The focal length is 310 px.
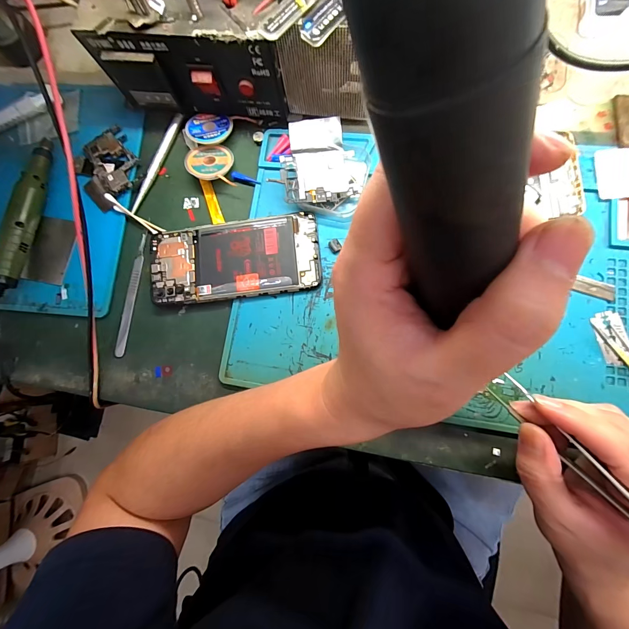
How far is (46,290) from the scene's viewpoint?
1.021 ft

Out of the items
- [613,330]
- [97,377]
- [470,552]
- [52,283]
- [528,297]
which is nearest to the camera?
[528,297]

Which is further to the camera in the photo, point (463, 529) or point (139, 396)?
point (463, 529)

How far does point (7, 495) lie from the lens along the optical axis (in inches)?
38.15

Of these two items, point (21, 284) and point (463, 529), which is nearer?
point (21, 284)

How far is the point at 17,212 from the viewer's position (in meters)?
0.297

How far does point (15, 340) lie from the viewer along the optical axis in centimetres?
29.9

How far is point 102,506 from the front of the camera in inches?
8.69

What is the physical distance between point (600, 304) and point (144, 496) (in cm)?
37.7

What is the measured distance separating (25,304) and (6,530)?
1.168 meters

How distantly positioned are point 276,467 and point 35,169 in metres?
0.481

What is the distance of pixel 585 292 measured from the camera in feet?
0.826

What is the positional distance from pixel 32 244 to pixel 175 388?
0.206 meters

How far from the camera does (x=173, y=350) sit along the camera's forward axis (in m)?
0.286

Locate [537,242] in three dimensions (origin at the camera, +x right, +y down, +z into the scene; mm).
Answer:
(60, -19, 83)

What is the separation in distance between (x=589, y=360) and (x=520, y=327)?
0.768 feet

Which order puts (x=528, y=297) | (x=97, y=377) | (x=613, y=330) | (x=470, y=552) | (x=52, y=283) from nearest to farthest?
(x=528, y=297), (x=613, y=330), (x=97, y=377), (x=52, y=283), (x=470, y=552)

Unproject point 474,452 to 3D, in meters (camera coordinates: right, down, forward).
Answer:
(0.127, 0.110, 0.245)

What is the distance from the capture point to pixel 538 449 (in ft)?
0.593

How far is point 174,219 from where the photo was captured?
307 millimetres

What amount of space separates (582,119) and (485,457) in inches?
12.04

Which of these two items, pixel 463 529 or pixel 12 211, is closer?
pixel 12 211

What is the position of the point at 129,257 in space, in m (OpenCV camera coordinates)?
(-0.182, -0.056, 0.304)
